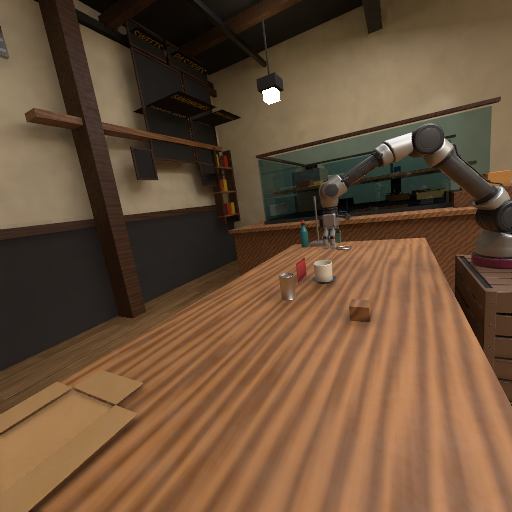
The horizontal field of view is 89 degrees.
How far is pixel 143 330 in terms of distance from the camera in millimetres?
2971

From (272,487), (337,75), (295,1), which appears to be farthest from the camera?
(337,75)

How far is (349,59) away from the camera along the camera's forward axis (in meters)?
4.314

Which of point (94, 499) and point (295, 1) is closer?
point (94, 499)

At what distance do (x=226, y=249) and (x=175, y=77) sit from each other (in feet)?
10.669

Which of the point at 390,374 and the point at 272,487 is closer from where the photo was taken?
the point at 272,487

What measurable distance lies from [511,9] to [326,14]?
7.902 ft

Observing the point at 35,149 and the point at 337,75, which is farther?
the point at 337,75

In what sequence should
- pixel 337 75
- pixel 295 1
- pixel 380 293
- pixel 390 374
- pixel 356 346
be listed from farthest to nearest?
pixel 337 75
pixel 295 1
pixel 380 293
pixel 356 346
pixel 390 374

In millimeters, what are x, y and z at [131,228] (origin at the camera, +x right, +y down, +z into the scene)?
(-1795, -396, 3767)

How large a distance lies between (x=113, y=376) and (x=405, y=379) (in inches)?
27.94

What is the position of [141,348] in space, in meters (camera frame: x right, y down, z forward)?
(-0.371, 0.300, 0.848)

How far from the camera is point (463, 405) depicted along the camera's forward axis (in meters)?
0.472

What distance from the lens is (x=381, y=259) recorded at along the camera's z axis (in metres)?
1.487

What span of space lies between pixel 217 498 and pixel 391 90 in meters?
5.294

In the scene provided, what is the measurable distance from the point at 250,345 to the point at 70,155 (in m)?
3.562

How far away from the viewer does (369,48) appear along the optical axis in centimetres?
415.6

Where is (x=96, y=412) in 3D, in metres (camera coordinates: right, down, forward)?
(-0.352, 0.345, 0.577)

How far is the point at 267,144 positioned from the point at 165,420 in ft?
17.838

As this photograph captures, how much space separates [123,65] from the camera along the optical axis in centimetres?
379.1

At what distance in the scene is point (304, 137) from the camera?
4.931 metres

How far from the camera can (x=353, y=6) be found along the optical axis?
13.338 feet

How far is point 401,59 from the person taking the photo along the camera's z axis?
4006 mm
